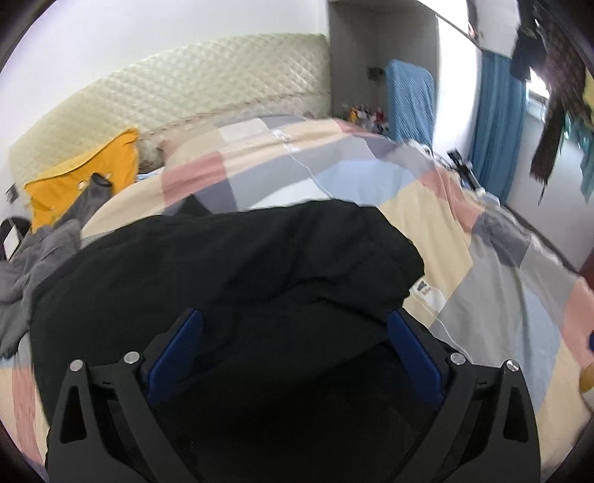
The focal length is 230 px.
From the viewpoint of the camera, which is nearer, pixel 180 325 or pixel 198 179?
pixel 180 325

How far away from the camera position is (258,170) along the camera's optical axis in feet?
1.847

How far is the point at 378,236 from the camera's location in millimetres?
169

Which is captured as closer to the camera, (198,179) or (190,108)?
(198,179)

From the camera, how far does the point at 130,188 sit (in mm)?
495

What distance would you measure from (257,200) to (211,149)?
32.4 cm

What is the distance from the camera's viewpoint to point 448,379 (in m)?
0.057

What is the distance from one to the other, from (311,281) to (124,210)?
0.560m

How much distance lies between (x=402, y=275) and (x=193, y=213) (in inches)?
13.42

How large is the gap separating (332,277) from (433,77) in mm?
1262

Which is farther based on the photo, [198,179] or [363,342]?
[198,179]

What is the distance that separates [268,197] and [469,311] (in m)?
0.430

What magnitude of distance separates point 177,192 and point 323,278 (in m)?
0.514

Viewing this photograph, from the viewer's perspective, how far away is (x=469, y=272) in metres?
0.285

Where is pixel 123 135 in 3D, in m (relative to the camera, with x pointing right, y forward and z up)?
(-0.652, 0.613, 0.415)

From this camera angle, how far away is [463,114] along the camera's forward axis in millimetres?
975

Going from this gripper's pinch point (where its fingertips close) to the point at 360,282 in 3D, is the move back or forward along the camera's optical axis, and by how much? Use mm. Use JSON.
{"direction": "forward", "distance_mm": 24}

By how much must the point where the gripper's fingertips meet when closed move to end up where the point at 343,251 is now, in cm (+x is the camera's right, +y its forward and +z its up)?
(3.6, 3.3, 3.0)

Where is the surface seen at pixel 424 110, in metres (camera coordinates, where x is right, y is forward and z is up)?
(0.620, 0.824, 0.642)

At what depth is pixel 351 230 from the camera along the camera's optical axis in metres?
0.169

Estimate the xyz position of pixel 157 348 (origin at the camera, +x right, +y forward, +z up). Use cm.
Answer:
(-5.4, 7.2, -4.1)

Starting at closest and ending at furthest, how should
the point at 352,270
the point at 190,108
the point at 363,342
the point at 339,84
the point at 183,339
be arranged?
1. the point at 183,339
2. the point at 363,342
3. the point at 352,270
4. the point at 190,108
5. the point at 339,84

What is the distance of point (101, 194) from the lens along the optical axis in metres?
0.532

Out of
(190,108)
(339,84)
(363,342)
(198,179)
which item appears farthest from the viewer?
(339,84)

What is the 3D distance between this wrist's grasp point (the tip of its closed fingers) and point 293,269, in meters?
0.036

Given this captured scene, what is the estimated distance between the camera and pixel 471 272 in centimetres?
28.3

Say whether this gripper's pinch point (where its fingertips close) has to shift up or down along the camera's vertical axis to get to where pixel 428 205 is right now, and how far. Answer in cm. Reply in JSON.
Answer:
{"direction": "up", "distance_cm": 12.2}
